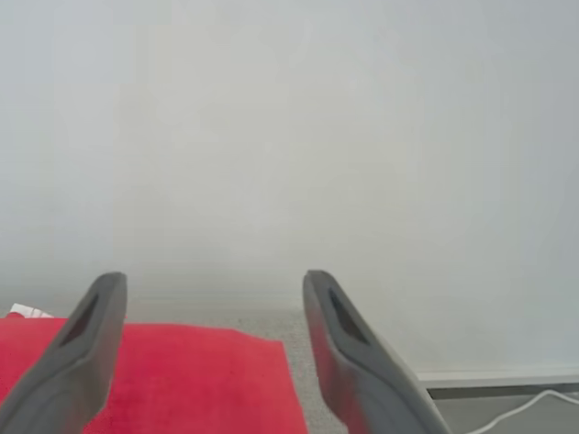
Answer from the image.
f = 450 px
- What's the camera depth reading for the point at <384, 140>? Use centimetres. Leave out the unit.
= 43.2
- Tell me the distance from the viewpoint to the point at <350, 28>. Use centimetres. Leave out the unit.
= 36.0
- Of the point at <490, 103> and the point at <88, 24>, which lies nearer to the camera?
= point at <88, 24>
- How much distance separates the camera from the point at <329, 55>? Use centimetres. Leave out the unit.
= 36.9
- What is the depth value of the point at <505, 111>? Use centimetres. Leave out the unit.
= 44.4
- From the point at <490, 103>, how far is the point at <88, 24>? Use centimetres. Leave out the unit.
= 34.2
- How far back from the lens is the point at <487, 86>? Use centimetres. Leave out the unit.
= 42.1
